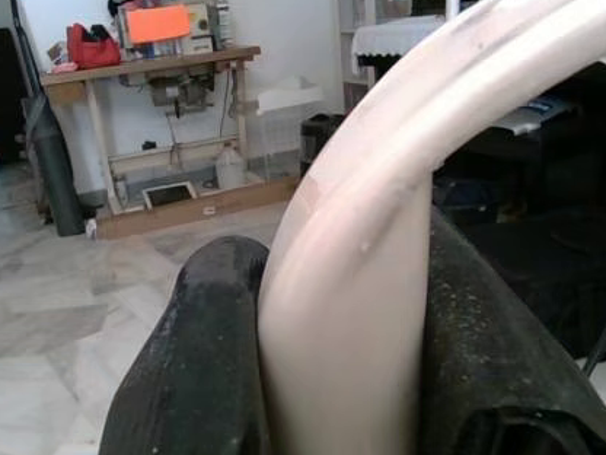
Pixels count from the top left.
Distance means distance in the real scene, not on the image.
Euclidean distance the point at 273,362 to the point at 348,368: 9 mm
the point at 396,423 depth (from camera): 70 mm
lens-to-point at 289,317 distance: 65 mm
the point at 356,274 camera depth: 62 mm
